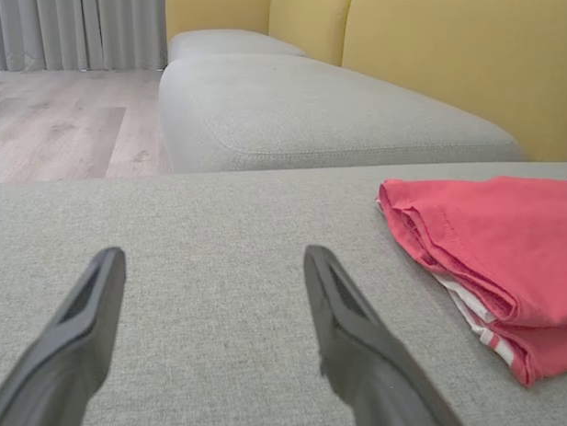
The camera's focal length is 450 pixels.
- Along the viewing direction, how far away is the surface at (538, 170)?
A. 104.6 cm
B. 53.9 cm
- B
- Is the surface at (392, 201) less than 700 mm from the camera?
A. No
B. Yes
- B
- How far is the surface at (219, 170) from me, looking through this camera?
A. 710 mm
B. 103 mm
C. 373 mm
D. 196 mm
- A
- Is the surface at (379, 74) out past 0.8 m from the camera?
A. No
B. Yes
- B
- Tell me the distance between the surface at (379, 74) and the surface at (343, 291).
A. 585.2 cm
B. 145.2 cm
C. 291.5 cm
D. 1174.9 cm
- B
